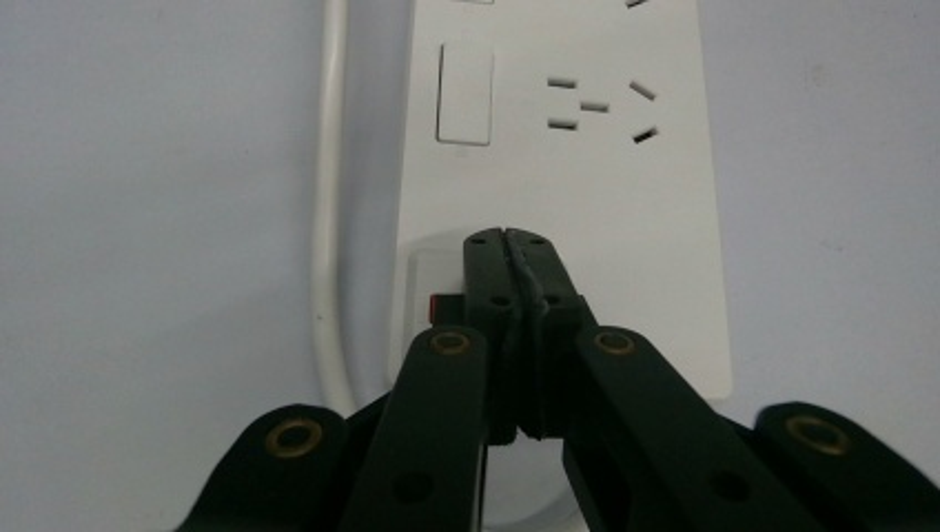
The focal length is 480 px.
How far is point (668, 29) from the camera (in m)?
0.141
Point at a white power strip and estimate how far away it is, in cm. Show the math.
Pixel: (559, 147)
Edge pixels: (402, 199), (714, 199)
Span in the image = 714 − 402 = 312 px
True span ≈ 8.4 cm
Depth = focal length × true span / span in the image = 480 × 8.4 / 312 = 12.9 cm
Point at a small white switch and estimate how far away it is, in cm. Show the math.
Pixel: (464, 98)
Edge pixels: (439, 92), (489, 94)
Span in the image = √((489 − 439)² + (94 − 92)²) = 50 px
True span ≈ 1.4 cm
Depth = focal length × true span / span in the image = 480 × 1.4 / 50 = 13.4 cm
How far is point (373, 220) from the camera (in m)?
0.141
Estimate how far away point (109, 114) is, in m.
0.139
